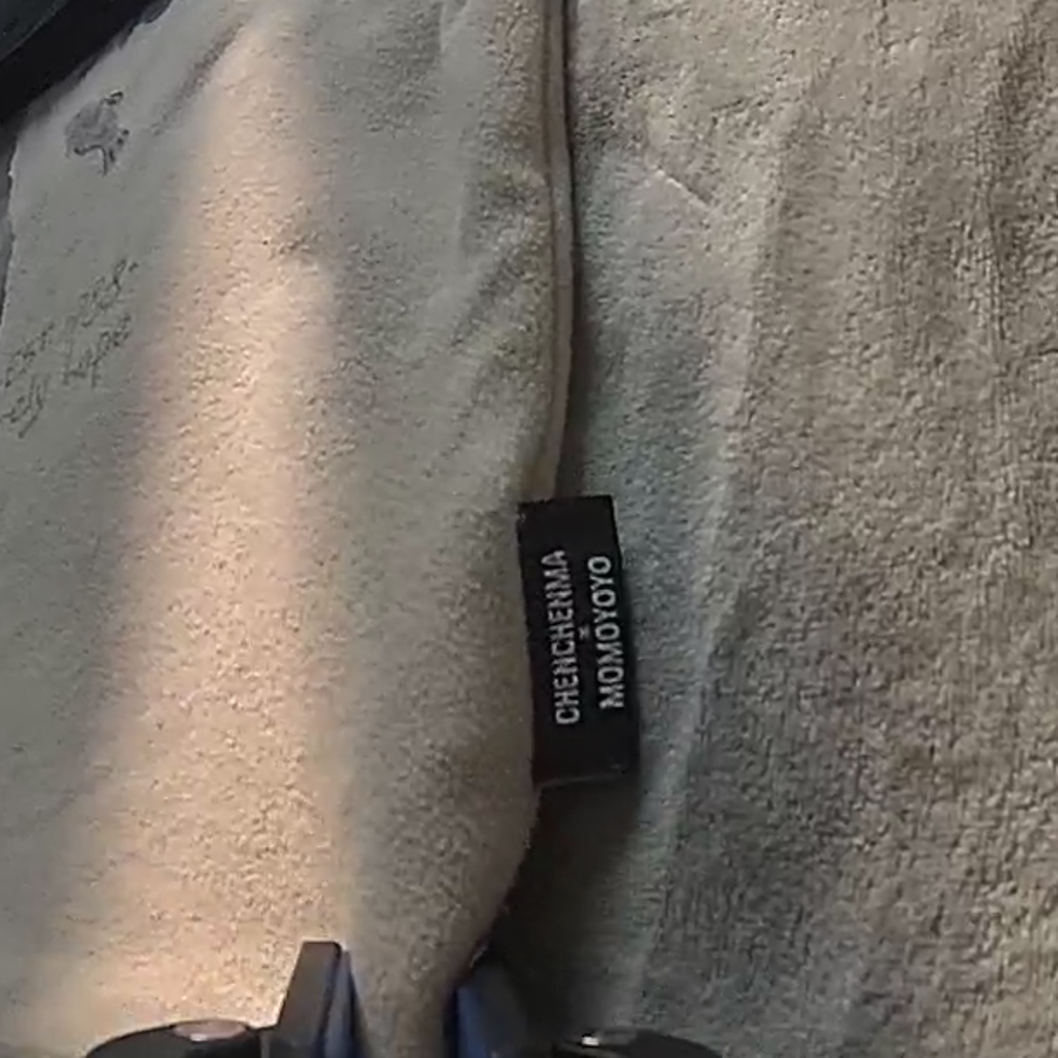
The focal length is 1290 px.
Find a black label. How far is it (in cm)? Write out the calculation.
Pixel: (579, 642)
Endpoints: (569, 497), (588, 781)
Size in the image = √((588 − 569)² + (781 − 497)²) = 285 px
Actual size ≈ 3.5 cm
Distance from the camera = focal length × actual size / size in the image = 1290 × 3.5 / 285 = 15.8 cm
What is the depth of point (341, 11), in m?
0.238
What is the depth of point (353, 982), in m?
0.128
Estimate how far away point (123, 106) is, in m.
0.303
